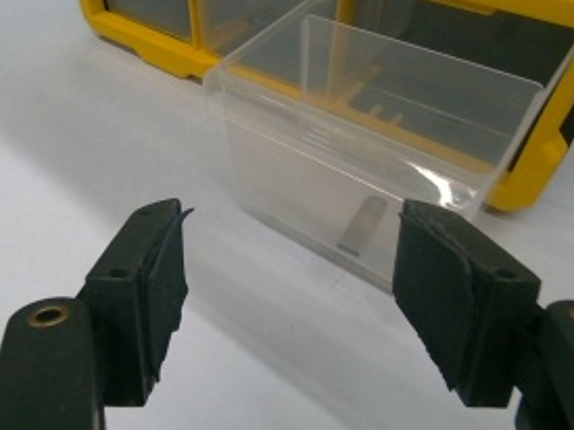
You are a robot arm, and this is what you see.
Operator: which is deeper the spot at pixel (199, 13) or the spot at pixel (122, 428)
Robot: The spot at pixel (199, 13).
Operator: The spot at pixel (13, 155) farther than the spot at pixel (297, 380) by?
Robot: 3.8 inches.
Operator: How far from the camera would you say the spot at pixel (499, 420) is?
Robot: 7.6 inches.
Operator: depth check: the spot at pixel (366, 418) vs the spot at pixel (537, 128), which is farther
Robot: The spot at pixel (537, 128).
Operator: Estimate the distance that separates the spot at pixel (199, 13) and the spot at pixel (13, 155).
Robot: 6.5 inches.
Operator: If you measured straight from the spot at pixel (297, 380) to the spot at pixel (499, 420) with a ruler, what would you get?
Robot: 3.4 inches.
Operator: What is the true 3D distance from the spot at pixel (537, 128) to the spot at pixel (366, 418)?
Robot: 6.1 inches.
